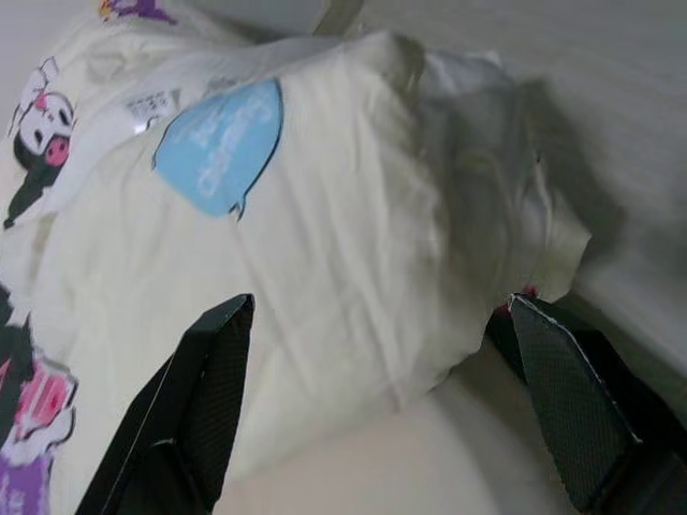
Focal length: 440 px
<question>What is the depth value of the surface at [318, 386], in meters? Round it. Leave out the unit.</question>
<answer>0.23</answer>
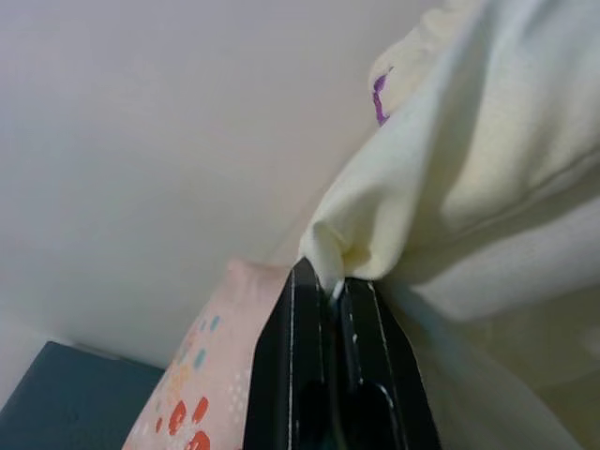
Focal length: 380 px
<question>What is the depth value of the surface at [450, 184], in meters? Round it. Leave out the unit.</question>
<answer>0.08</answer>
